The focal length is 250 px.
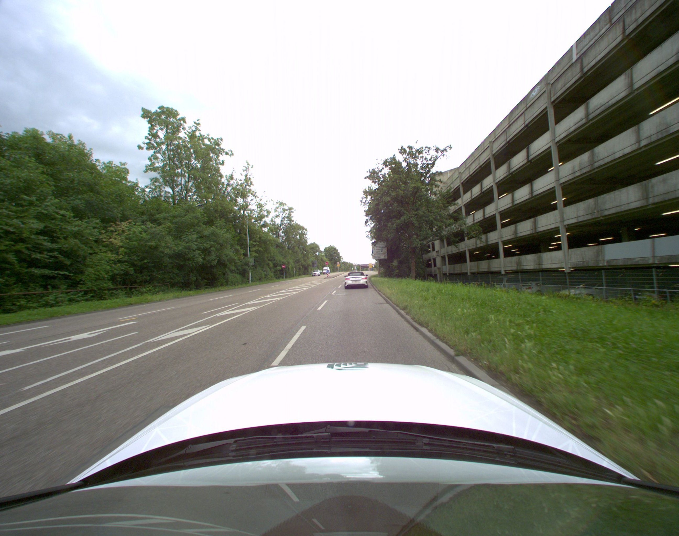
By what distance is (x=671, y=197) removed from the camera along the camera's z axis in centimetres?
1143

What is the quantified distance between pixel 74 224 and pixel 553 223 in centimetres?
3192

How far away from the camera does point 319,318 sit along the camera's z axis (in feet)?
26.3

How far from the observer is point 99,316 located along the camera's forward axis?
10.6 meters

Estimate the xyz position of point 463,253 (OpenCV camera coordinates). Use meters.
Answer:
(18.14, -1.91, 38.82)

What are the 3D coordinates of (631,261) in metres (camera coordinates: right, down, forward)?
(15.04, -0.24, 13.32)

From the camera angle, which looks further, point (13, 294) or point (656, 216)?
point (656, 216)

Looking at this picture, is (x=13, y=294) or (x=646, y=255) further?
(x=646, y=255)

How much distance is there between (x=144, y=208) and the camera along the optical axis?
21851mm

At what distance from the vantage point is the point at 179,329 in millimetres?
6986

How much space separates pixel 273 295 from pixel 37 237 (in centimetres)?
1108

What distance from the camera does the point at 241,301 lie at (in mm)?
13919

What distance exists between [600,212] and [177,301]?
26.2 metres

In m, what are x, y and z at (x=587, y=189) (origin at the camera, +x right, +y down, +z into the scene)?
(18.35, -5.70, 19.16)

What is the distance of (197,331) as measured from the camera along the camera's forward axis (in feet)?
21.5

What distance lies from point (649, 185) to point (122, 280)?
2987 centimetres

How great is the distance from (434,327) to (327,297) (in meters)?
9.10

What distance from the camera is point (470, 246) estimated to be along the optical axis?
31807mm

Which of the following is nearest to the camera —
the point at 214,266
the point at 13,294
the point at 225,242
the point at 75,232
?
the point at 13,294

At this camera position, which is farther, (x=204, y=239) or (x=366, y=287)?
(x=204, y=239)

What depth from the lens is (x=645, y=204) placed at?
41.3 ft

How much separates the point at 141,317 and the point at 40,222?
8427 mm

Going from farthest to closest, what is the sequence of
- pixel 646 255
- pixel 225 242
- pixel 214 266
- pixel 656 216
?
pixel 214 266 → pixel 225 242 → pixel 656 216 → pixel 646 255
